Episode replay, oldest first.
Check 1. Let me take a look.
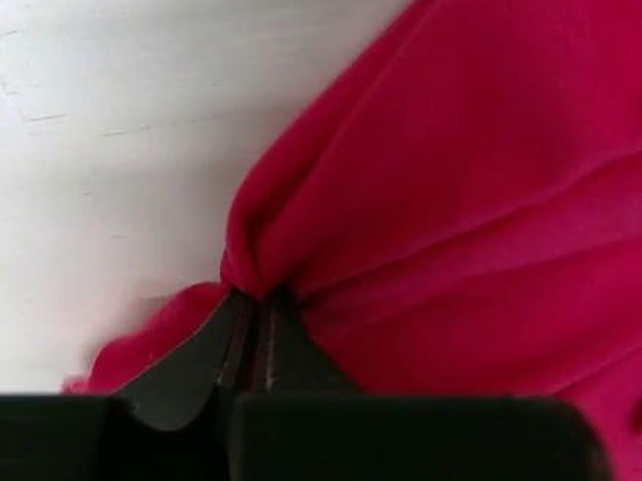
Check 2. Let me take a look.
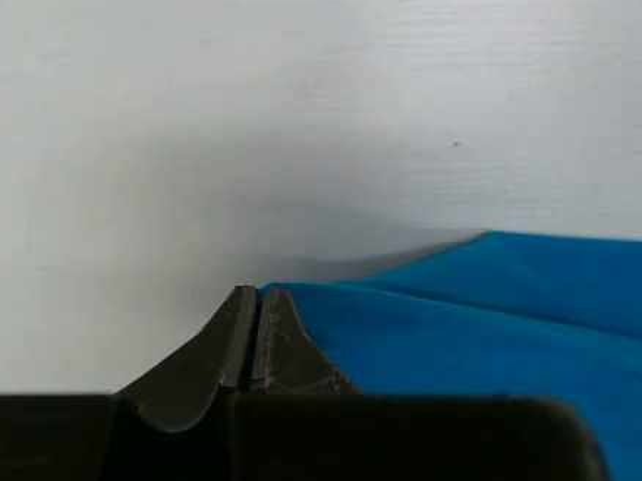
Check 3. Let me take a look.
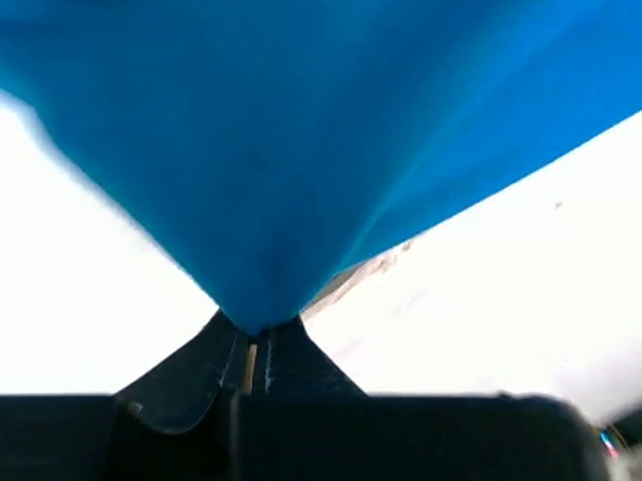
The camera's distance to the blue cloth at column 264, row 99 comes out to 13.3 cm.
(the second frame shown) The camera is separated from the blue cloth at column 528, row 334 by 24.6 cm.
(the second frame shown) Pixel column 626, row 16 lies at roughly 20.7 cm from the camera.
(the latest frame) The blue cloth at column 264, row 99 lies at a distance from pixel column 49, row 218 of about 7.6 cm.
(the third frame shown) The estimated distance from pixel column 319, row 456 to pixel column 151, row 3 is 10.4 cm.
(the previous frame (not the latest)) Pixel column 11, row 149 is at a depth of 22.8 cm.
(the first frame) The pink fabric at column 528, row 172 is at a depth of 11.6 cm.
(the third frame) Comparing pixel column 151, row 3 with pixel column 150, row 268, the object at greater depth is pixel column 150, row 268.
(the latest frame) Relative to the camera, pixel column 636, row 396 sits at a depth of 66.0 cm.
